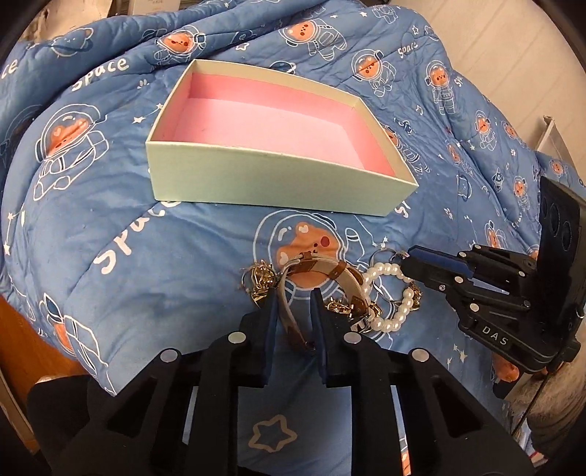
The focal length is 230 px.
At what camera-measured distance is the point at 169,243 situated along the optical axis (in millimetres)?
119

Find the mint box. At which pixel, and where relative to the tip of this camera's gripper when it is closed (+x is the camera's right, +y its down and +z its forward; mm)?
[278, 179], offset (-8, -70, 5)

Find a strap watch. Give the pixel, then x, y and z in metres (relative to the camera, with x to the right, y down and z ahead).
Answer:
(322,271), at (0.020, 0.023, 0.147)

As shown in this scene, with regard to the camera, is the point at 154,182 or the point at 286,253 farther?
the point at 286,253

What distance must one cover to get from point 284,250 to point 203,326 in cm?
7.0

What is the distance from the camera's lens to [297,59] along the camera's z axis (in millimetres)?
293

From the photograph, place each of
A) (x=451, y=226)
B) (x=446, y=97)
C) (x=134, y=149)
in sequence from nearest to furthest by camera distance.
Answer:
(x=134, y=149), (x=451, y=226), (x=446, y=97)

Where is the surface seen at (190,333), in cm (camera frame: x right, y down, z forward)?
(-5.3, 5.0, 10.0)

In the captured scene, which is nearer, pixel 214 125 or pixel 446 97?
pixel 214 125

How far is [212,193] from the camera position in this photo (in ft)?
0.446

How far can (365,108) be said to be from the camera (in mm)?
221

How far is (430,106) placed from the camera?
0.387 m

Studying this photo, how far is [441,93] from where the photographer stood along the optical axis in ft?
1.188

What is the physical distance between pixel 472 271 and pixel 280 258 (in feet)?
0.476

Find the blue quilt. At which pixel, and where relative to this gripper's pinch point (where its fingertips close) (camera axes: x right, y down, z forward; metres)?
(139, 263), offset (-0.085, -0.020, -0.026)

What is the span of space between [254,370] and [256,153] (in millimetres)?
103

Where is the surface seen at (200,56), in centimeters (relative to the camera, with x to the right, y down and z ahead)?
(-13.5, -26.5, 23.3)

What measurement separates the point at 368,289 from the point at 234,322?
0.307ft

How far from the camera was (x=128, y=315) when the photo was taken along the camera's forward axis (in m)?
0.089

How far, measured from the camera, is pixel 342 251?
0.163 meters
